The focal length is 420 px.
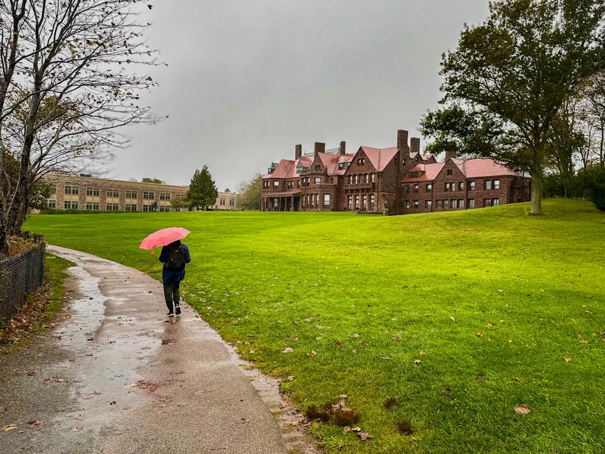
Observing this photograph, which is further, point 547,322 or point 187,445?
point 547,322

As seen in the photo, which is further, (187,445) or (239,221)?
(239,221)

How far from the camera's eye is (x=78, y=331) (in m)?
10.0

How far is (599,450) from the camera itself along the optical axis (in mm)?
4605

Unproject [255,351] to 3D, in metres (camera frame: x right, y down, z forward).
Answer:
(-0.96, 2.55, 8.59)

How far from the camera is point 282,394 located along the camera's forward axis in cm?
654

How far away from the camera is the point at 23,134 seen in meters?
13.7

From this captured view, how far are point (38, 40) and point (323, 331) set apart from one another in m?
11.2

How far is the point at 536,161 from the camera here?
3206 cm

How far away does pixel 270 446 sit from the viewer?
5.02 m

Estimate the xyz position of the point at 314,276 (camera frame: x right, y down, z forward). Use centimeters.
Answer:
(45, 191, 1602)

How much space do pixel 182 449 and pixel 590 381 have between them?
5861 mm

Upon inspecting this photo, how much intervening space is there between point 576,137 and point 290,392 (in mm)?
47331

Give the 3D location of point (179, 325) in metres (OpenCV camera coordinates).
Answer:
(-3.13, 2.52, 10.65)

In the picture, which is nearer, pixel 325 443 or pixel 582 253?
pixel 325 443

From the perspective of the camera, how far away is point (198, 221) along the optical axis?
51094 millimetres

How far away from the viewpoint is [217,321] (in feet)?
36.0

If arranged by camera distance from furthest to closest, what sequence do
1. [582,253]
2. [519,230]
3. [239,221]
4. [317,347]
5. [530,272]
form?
[239,221] > [519,230] > [582,253] > [530,272] > [317,347]

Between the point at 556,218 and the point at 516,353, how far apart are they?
29.3 m

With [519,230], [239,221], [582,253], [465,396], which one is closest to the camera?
[465,396]

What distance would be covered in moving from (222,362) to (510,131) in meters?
32.5

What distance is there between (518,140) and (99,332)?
109 ft

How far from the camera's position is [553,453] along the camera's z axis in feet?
15.0
